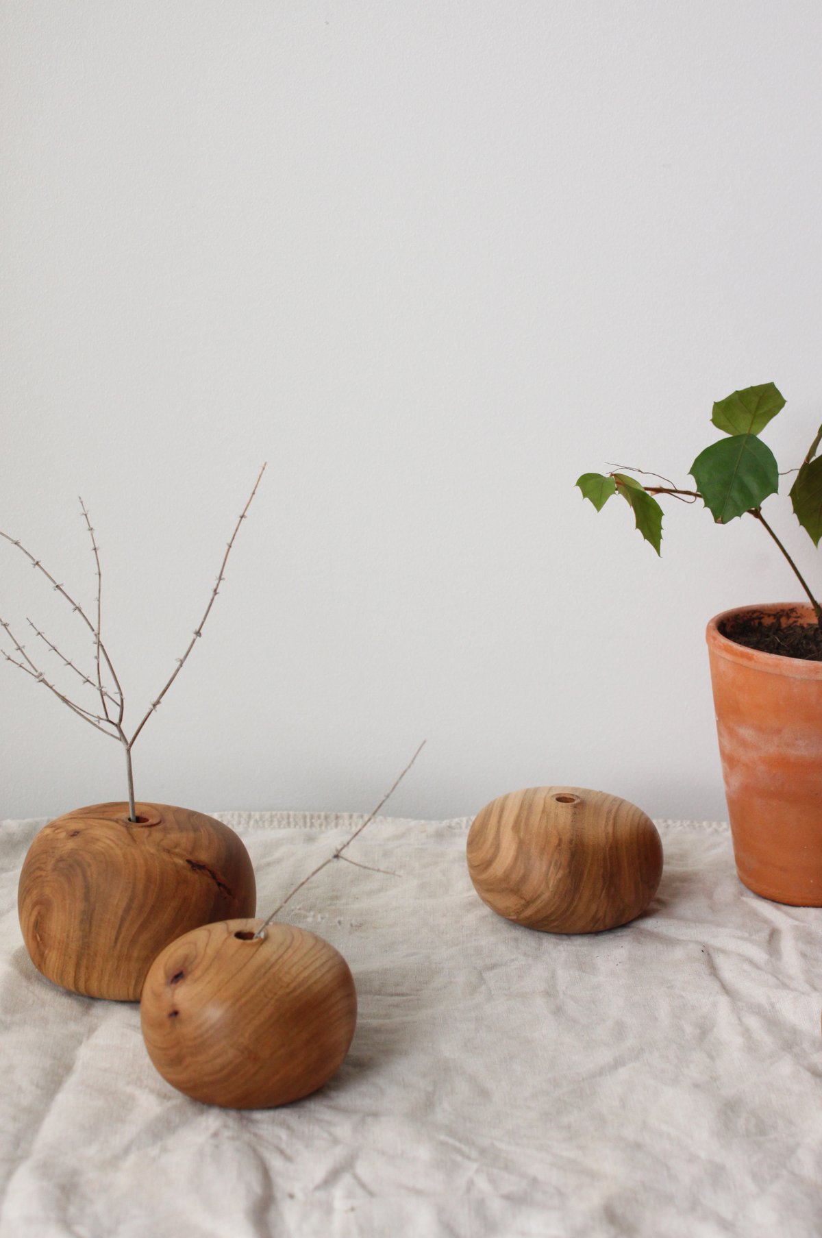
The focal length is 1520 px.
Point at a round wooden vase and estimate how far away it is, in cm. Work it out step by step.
Position in the image: (127, 890)
Edges: (22, 935), (240, 840)
Span in pixels = sqrt((240 - 22)**2 + (935 - 840)**2) = 238 px
Real span ~ 12.3 cm
Distance = focal length * real span / span in pixels = 1520 * 12.3 / 238 = 78.6 cm
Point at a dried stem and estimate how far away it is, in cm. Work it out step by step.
Position in the image: (205, 615)
Edges: (131, 744), (265, 467)
Span in pixels = sqrt((265 - 131)**2 + (744 - 467)**2) = 308 px
Real span ~ 16.4 cm
Distance = focal length * real span / span in pixels = 1520 * 16.4 / 308 = 80.9 cm
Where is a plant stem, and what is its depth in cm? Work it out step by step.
Position in the image: (340, 848)
Edges: (256, 937), (425, 742)
Span in pixels = sqrt((425 - 256)**2 + (937 - 742)**2) = 258 px
Real span ~ 13.0 cm
Distance = focal length * real span / span in pixels = 1520 * 13.0 / 258 = 76.6 cm
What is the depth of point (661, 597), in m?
1.012
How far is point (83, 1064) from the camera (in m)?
0.755
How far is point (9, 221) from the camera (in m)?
0.934
